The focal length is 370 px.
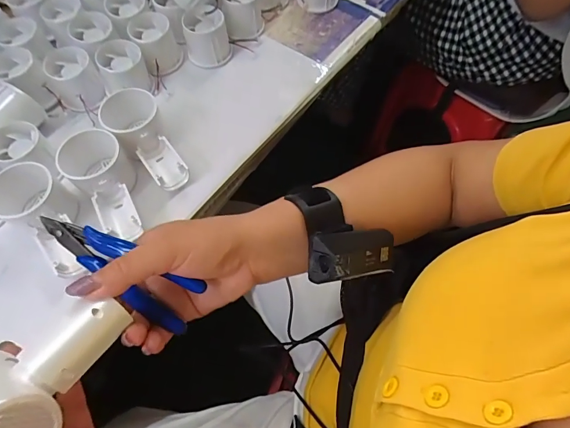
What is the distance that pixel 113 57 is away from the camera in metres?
0.436

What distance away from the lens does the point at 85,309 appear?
0.717ft

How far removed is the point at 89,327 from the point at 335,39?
1.477 feet

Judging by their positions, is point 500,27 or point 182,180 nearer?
point 182,180

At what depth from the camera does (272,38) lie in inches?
19.76

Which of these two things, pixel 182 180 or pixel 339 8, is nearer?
pixel 182 180

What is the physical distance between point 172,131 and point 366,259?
280mm

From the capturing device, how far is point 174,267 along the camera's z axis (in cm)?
23.6

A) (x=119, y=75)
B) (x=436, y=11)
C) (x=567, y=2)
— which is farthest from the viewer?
(x=436, y=11)

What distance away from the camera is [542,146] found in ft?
0.829

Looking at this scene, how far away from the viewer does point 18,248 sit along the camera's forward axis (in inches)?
14.41

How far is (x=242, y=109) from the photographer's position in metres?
0.501

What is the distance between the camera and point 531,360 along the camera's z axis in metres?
0.179

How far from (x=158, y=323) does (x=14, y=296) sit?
18.9cm

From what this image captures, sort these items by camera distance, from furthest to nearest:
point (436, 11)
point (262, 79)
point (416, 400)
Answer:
point (436, 11), point (262, 79), point (416, 400)

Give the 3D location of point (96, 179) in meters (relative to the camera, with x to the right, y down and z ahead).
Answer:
(-0.183, -0.033, 0.360)

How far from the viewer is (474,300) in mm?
218

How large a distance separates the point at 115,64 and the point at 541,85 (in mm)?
772

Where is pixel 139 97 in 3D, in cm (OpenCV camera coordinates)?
(-15.6, -12.5, 39.9)

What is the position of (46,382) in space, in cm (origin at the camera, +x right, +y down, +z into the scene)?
(-12.9, 9.1, 20.1)

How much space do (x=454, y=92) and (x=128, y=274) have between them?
0.834 meters

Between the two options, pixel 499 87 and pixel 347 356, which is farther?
pixel 499 87

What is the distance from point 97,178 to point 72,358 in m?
0.200
